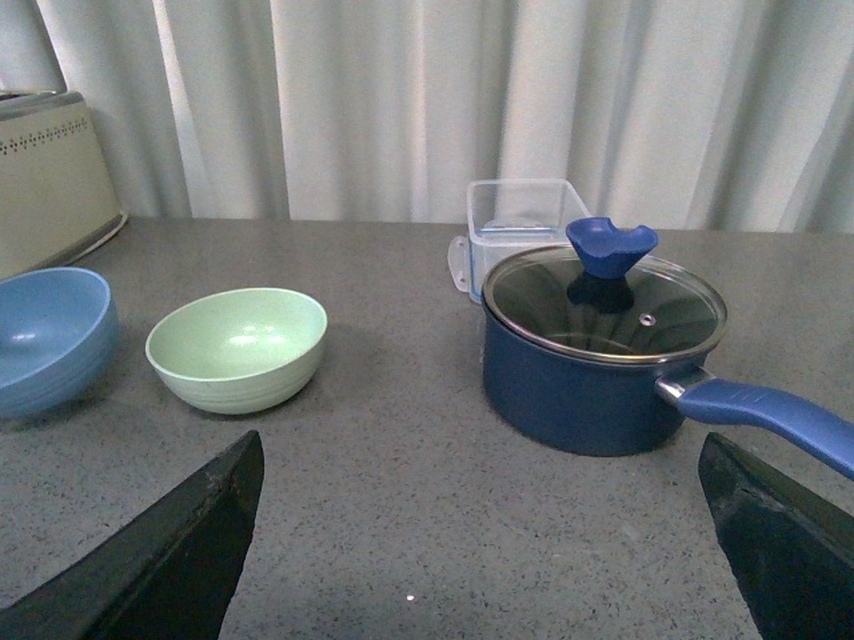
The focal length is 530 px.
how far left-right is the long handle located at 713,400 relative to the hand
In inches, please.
5.9 in to the right
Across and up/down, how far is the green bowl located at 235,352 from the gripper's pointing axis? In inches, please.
6.9 in to the left; 7.1 in down
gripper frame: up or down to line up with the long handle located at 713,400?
down
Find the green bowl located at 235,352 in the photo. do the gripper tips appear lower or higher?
lower
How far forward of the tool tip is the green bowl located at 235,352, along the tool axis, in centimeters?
30.9 cm
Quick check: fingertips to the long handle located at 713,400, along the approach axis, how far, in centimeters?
15.9 cm
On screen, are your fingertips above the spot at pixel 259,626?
yes
